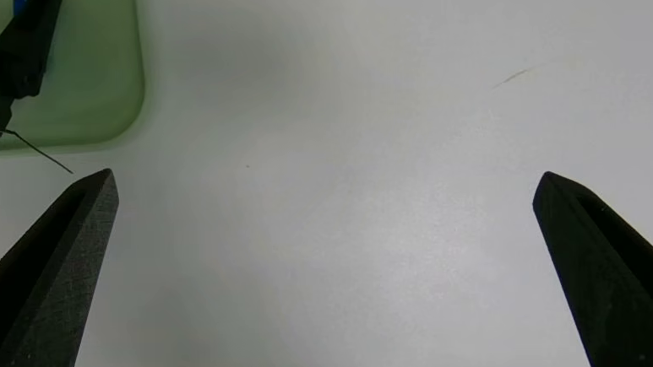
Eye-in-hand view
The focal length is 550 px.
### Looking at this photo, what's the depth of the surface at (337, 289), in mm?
330

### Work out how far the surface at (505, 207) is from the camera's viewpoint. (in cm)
32.8

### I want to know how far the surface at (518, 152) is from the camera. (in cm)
32.3

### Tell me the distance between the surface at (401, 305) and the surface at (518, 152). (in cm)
11.2

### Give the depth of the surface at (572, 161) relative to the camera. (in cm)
32.6

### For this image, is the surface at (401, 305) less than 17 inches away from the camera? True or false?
True

